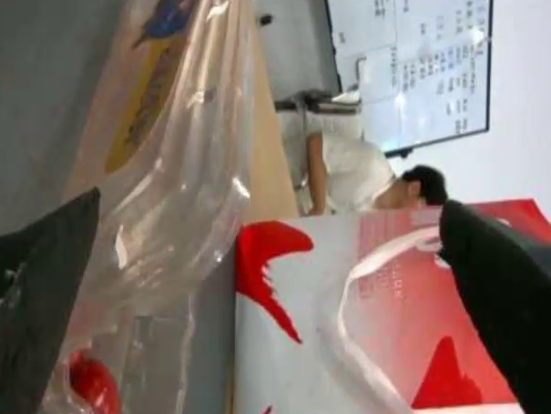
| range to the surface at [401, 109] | 126.4in |
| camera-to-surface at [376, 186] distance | 93.0in |
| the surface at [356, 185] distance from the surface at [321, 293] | 78.7in |
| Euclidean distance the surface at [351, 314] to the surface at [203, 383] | 5.0in |
